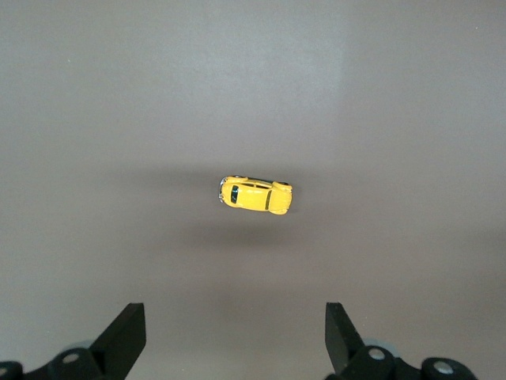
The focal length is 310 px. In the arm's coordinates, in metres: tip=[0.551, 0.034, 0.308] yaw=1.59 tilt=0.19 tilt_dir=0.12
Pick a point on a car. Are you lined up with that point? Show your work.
Car: pixel (254, 195)
Going straight down, the gripper lands at: (244, 180)
Error right in the image ≈ 0.015 m
Error up in the image ≈ -0.019 m
Image right, in the arm's axes = (cos(yaw), sin(yaw)) = (cos(1.59), sin(1.59)) = (-0.019, 1.000)
Image up, in the arm's axes = (-sin(yaw), cos(yaw)) = (-1.000, -0.019)
Move = error right × image right + error up × image up = 0.015 × (-0.019, 1.000) + (-0.019) × (-1.000, -0.019) = (0.019, 0.015) m
Target = tip + move = (0.551, 0.034) + (0.019, 0.015) = (0.570, 0.049) m
Length of the move = √(0.019² + 0.015²) = 0.024 m
Lined up (within 0.02 m)? 0.024 ≥ 0.02, so no
